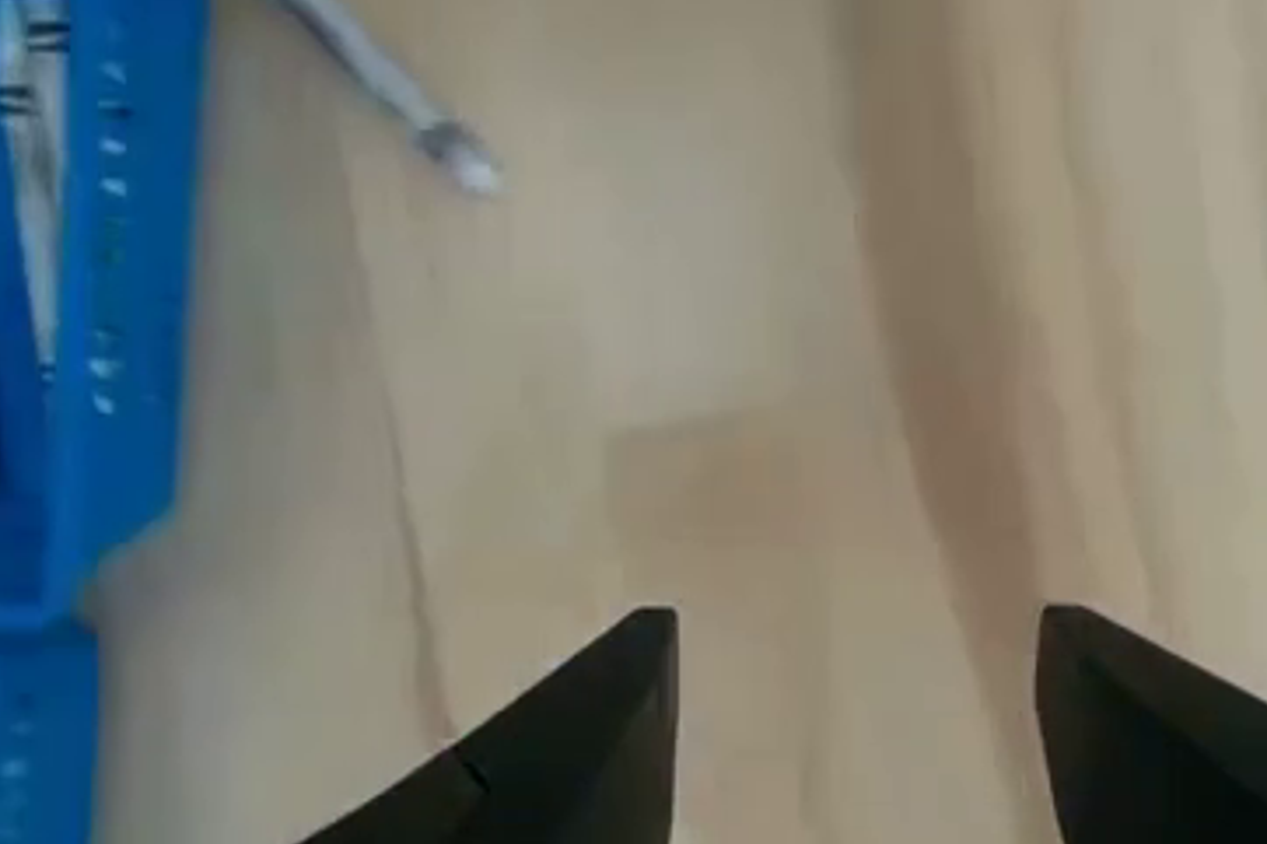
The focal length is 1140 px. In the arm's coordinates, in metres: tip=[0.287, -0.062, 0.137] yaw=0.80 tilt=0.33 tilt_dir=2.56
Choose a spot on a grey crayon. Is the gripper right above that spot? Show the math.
Grey crayon: at (446, 141)
Spot straight below the gripper: (848, 514)
Offset right in the picture ≈ -0.088 m
Offset up in the picture ≈ 0.082 m
Picture right, in the arm's axes = (cos(yaw), sin(yaw)) = (cos(0.80), sin(0.80)) = (0.697, 0.717)
Picture up, in the arm's axes = (-sin(yaw), cos(yaw)) = (-0.717, 0.697)
Move = offset right * picture right + offset up * picture up = -0.088 * (0.697, 0.717) + 0.082 * (-0.717, 0.697) = (-0.120, -0.006) m
New position = tip + move = (0.287, -0.062) + (-0.120, -0.006) = (0.167, -0.068) m
Length of the move = sqrt((-0.120)^2 + (-0.006)^2) = 0.120 m
Lined up (within 0.02 m)? 0.120 >= 0.02, so no
